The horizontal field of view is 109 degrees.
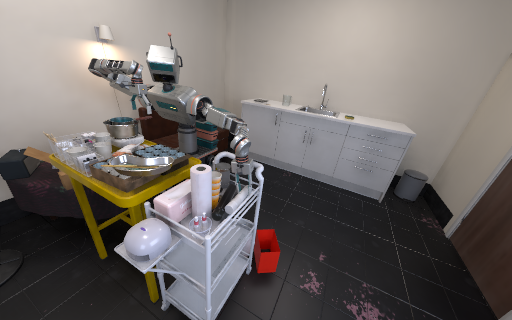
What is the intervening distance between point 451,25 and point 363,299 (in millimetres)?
2793

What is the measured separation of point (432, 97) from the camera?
2178 mm

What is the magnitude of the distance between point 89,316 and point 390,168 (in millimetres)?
2810

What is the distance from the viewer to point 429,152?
7.764 ft

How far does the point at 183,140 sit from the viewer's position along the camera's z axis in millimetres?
1608

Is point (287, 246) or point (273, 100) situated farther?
point (273, 100)

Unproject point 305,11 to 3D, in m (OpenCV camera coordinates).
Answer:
(0.664, -1.991, 2.453)

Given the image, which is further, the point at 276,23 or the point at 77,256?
the point at 276,23

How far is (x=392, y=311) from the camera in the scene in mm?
1193

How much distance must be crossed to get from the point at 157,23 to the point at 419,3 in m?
2.870

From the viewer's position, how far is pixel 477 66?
1.940 meters

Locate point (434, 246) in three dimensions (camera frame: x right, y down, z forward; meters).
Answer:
(1.697, 0.822, 1.740)

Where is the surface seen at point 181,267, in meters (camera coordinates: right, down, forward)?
(-0.367, 0.529, 0.901)

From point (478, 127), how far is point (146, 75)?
3.663 metres

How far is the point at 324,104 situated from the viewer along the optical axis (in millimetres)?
2735

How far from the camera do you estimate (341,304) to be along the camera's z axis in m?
1.198

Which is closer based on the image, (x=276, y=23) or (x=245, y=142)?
(x=245, y=142)

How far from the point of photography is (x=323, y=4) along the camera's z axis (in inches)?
92.24

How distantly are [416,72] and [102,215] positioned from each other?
11.278 feet

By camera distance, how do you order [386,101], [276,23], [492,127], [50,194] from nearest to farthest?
[50,194], [492,127], [386,101], [276,23]

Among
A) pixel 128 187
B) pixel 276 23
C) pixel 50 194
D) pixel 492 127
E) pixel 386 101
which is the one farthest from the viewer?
pixel 276 23

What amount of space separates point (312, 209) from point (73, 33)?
2700 millimetres

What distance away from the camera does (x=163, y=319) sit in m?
1.029
